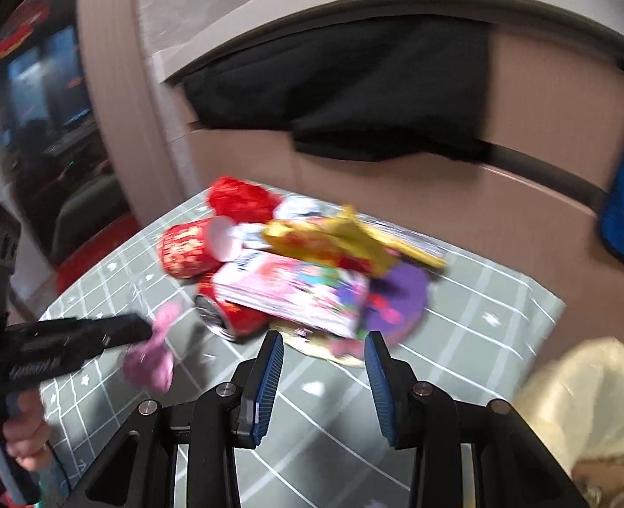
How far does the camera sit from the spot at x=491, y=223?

253 millimetres

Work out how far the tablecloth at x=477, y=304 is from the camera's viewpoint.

230 millimetres

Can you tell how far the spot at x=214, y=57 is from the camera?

413 millimetres

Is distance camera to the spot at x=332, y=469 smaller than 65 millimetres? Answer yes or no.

no

